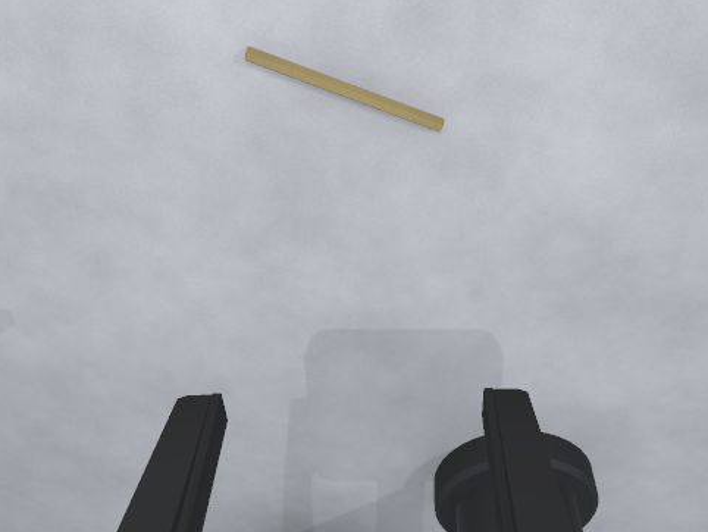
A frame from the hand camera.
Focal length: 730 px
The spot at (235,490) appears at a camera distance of 16.7 in.
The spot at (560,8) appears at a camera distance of 9.8 in.
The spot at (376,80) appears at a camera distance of 10.5 in.
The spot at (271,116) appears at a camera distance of 11.0 in.
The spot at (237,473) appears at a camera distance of 16.4 in.
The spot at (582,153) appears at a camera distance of 11.0 in.
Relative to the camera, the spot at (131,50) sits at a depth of 10.5 in.
